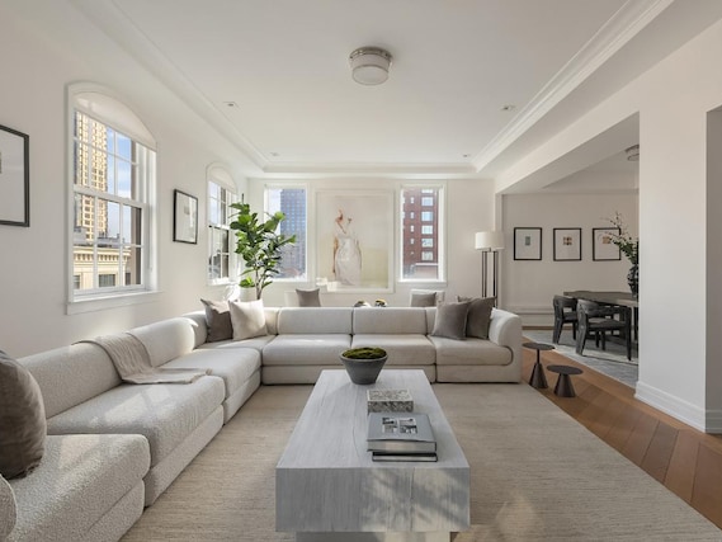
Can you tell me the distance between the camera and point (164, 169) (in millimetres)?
4470

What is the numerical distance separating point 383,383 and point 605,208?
6.79 meters

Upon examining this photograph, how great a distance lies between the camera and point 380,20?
2.80 meters

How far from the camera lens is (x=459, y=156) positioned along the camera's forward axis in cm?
635

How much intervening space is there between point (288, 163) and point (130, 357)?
476 cm

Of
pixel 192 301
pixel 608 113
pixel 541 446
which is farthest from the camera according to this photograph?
pixel 192 301

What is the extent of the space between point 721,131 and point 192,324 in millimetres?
4374

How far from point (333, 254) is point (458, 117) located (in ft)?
11.5

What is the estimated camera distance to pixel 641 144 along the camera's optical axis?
3.32 metres

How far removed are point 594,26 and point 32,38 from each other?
3.80 m

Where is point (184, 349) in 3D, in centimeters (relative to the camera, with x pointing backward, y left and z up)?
(-354, 150, -67)

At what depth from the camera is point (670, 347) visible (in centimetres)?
298

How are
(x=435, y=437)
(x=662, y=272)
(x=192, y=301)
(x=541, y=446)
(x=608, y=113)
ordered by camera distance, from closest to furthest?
(x=435, y=437) < (x=541, y=446) < (x=662, y=272) < (x=608, y=113) < (x=192, y=301)

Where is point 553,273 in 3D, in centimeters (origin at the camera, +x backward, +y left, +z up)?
(-748, -358, -5)

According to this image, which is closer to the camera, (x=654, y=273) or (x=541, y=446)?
(x=541, y=446)

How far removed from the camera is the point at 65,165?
3.14 m

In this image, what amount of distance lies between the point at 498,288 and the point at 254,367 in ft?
17.0

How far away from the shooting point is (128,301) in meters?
3.86

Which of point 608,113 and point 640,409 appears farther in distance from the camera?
point 608,113

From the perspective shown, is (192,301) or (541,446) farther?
(192,301)

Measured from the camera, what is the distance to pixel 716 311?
8.69 feet

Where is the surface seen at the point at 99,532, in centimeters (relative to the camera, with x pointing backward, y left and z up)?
(-154, 96, -96)

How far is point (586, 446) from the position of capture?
250 centimetres
